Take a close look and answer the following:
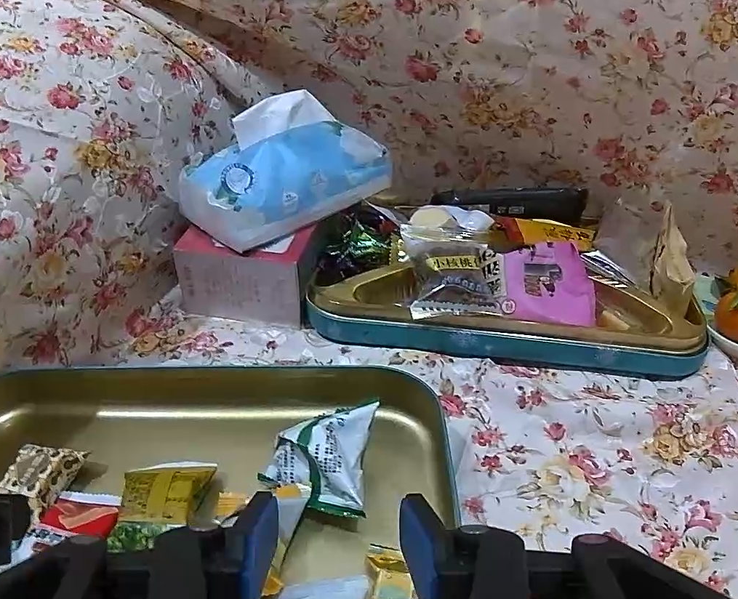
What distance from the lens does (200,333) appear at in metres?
0.396

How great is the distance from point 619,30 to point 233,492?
0.423 metres

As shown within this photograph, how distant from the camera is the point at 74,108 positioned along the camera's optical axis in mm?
336

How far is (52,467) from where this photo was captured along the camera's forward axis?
25.1cm

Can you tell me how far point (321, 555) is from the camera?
0.235 meters

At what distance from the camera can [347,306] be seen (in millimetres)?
369

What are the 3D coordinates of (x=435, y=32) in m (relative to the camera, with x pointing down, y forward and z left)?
(-0.216, 0.396, -0.054)

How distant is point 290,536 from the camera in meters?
0.237

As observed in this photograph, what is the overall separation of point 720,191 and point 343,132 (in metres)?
0.338

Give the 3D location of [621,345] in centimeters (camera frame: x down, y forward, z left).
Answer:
(2.7, 33.9, -17.1)

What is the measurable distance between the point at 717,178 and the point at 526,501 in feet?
1.138

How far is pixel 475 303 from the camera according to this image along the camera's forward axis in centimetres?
35.6

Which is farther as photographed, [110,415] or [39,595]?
[110,415]

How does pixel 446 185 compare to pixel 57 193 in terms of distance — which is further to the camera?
pixel 446 185

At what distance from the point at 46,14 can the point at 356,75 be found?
0.278 metres

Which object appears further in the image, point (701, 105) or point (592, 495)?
point (701, 105)

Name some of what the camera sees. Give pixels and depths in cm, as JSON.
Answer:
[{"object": "pink box", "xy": [235, 280], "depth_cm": 38.8}, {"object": "gold candy", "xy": [391, 594], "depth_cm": 20.2}, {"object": "gold tin tray", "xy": [184, 377], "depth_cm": 30.9}, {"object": "blue tissue pack", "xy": [286, 186], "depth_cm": 37.9}]

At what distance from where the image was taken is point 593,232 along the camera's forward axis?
44.2cm
